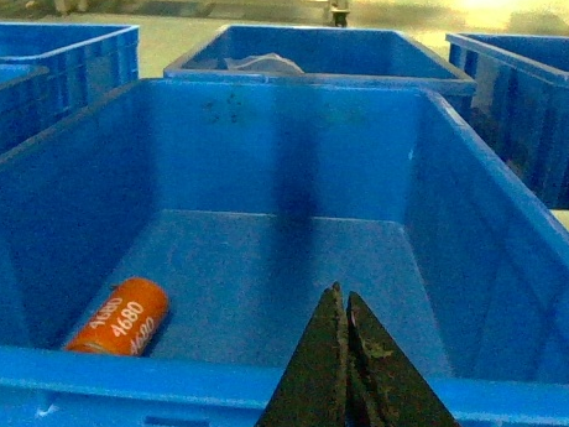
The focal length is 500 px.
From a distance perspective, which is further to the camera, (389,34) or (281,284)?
(389,34)

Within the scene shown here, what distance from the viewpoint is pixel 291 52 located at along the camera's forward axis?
953 mm

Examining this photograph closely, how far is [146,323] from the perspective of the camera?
36.9 cm

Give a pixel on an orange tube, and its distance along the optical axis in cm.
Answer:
[119,317], 35.3 cm

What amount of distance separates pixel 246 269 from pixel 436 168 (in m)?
0.202

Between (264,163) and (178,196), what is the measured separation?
10.8cm

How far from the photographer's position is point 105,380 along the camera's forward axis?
0.147 meters

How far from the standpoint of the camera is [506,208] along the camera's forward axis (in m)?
0.278

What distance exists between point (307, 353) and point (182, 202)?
20.30 inches

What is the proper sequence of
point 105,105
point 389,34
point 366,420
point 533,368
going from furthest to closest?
point 389,34 > point 105,105 > point 533,368 > point 366,420

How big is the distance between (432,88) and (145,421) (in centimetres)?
46.4

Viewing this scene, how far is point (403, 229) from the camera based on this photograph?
0.554 m

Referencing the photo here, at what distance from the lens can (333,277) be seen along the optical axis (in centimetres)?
48.1

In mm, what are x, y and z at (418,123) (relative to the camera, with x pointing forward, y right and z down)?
(513, 139, -94)

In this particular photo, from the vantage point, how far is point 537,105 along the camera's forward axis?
611mm

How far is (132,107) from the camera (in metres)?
0.493

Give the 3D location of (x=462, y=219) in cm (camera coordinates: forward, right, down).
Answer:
(35.6, 12.6, 0.4)

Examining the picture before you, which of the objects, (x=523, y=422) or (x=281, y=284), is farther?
(x=281, y=284)
